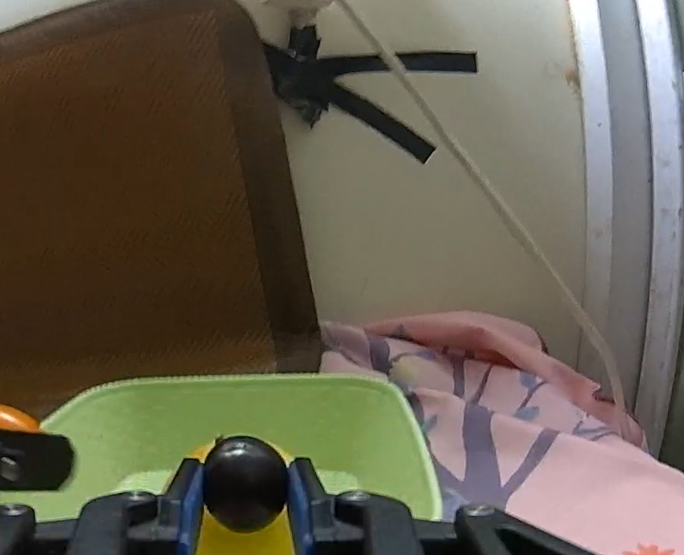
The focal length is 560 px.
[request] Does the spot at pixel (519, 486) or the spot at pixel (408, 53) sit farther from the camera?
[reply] spot at pixel (408, 53)
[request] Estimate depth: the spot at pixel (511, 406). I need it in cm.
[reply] 39.0
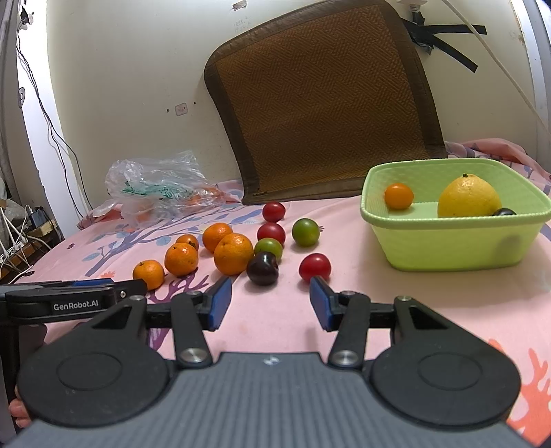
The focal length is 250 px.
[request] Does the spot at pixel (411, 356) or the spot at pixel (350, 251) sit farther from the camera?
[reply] spot at pixel (350, 251)
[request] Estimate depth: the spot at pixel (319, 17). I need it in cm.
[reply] 32.9
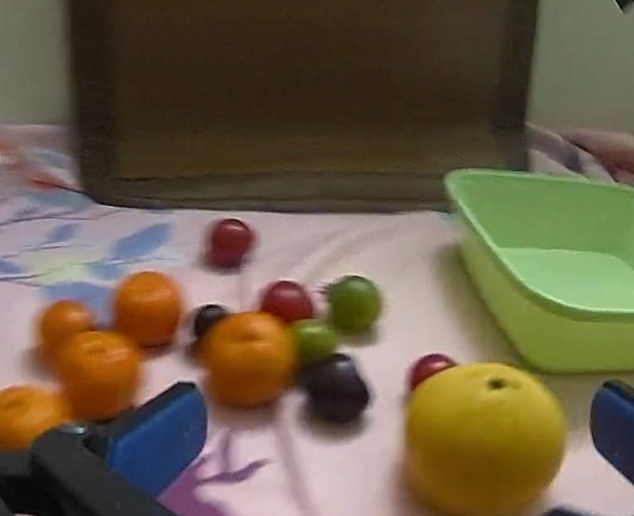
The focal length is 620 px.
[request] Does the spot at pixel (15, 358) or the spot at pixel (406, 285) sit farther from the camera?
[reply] spot at pixel (406, 285)
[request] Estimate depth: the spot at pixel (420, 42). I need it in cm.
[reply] 48.5
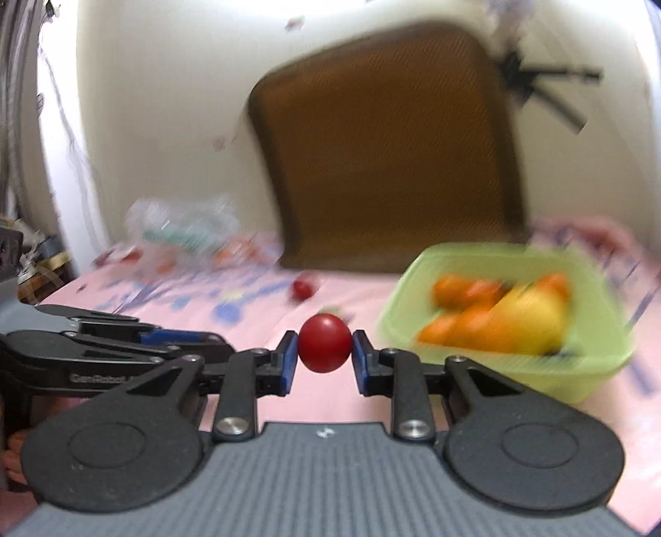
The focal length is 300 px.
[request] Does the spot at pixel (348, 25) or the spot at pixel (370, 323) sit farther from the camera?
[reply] spot at pixel (348, 25)
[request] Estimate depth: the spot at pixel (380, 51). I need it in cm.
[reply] 34.7
